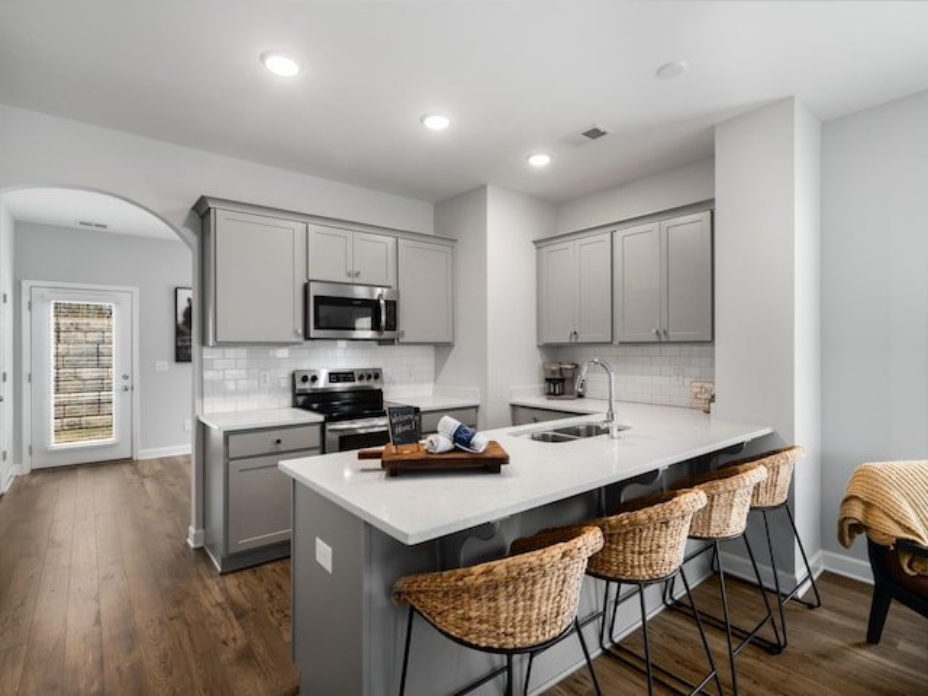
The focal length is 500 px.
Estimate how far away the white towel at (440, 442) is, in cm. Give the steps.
Edges: (424, 443), (453, 443)
True span ≈ 10.9 cm
Span in the image = 453 − 424 = 29 px
Distance from the camera = focal length × true span ÷ span in the image = 500 × 10.9 ÷ 29 = 187.9 cm
